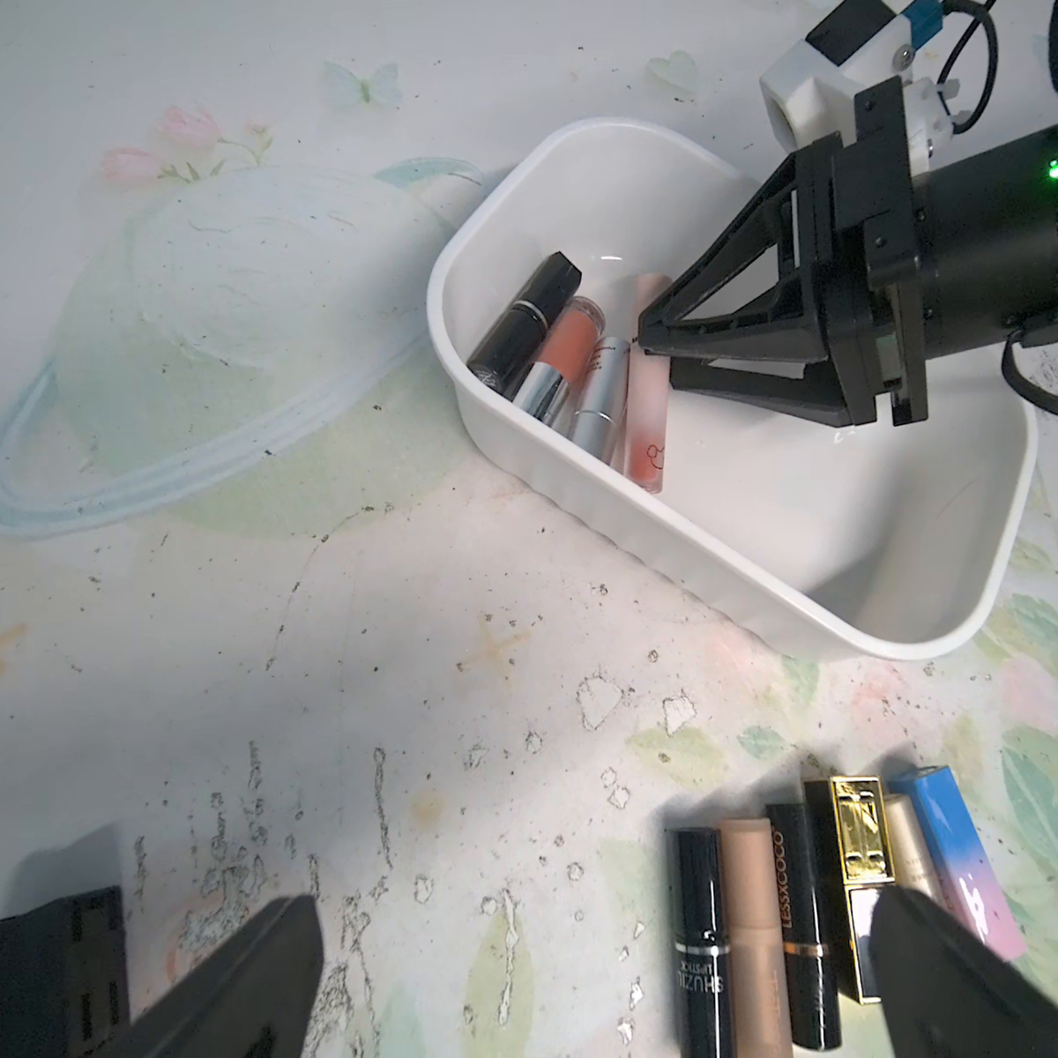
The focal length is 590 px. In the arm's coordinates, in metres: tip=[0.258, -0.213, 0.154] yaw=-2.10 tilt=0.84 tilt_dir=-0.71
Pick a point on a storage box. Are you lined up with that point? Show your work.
Storage box: at (875, 513)
Where the gripper would land, going straight down: (520, 842)
Error right in the picture: about 0.175 m
Error up in the picture: about 0.142 m
Picture right, in the arm's axes = (cos(yaw), sin(yaw)) = (cos(-2.10), sin(-2.10)) = (-0.505, -0.863)
Picture up, in the arm's axes = (-sin(yaw), cos(yaw)) = (0.863, -0.505)
Move = error right * picture right + error up * picture up = 0.175 * (-0.505, -0.863) + 0.142 * (0.863, -0.505) = (0.034, -0.223) m
New position = tip + move = (0.258, -0.213) + (0.034, -0.223) = (0.292, -0.436) m
Length of the move = sqrt(0.034^2 + (-0.223)^2) = 0.226 m
Lined up (within 0.02 m)? 0.226 >= 0.02, so no
